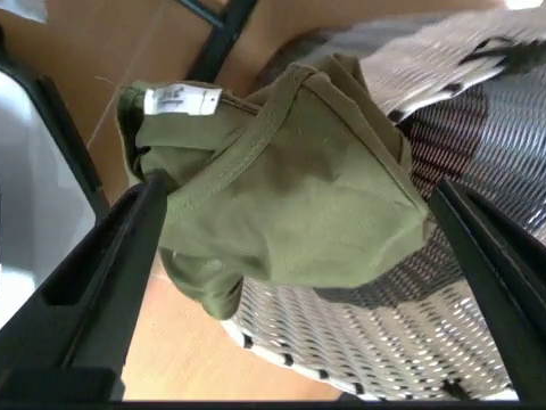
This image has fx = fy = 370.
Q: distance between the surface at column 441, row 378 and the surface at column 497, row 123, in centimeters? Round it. Roughly 39 cm in a straight line.
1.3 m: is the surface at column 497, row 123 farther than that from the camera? Nope.
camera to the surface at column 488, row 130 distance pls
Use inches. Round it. I'd say 22 in.
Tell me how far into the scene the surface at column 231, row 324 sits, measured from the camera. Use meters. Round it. About 0.26 m.
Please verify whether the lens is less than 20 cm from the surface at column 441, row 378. Nope.
